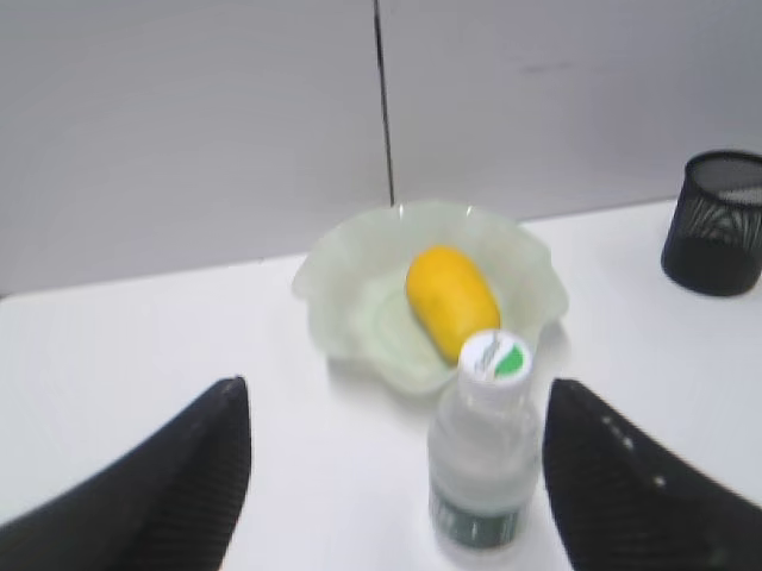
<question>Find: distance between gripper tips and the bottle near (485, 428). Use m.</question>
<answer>0.144 meters</answer>
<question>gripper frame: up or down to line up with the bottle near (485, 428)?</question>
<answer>down</answer>
